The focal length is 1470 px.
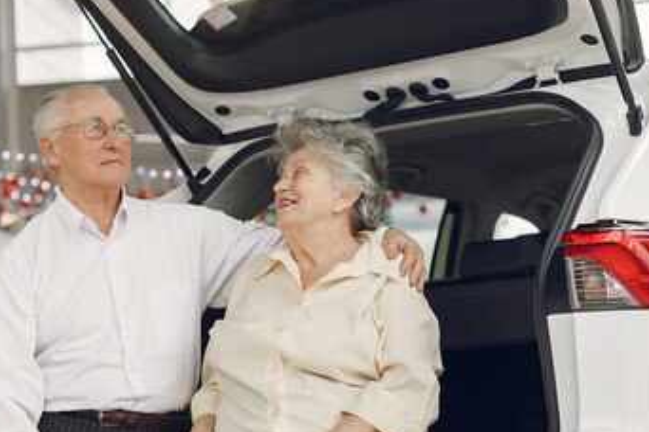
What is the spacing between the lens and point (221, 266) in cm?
317

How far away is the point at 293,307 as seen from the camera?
2.79m

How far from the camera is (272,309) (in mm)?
2834

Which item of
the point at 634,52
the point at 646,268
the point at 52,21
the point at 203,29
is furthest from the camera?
the point at 52,21

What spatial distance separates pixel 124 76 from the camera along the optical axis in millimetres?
3521

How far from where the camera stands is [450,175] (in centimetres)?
418

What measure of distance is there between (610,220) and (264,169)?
130cm

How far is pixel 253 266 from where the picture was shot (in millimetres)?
2989

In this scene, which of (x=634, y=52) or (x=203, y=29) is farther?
(x=203, y=29)

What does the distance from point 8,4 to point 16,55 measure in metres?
0.78

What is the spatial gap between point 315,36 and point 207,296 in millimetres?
610

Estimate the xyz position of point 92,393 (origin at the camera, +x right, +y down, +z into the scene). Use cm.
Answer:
(-46, 35, 289)

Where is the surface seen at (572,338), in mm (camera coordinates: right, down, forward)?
(405, 200, 2402)

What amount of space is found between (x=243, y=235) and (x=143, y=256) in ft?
0.92

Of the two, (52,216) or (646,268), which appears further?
(52,216)

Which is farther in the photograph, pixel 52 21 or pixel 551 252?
pixel 52 21

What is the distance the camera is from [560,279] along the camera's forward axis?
2.45m

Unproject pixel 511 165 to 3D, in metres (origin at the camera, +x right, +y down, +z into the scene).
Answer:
(0.53, -0.14, 4.22)

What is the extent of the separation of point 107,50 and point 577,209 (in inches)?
53.0

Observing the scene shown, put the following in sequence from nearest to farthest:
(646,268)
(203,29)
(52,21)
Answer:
(646,268), (203,29), (52,21)

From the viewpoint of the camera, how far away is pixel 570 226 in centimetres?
251

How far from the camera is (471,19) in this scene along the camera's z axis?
9.90ft

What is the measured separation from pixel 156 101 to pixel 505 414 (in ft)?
3.67
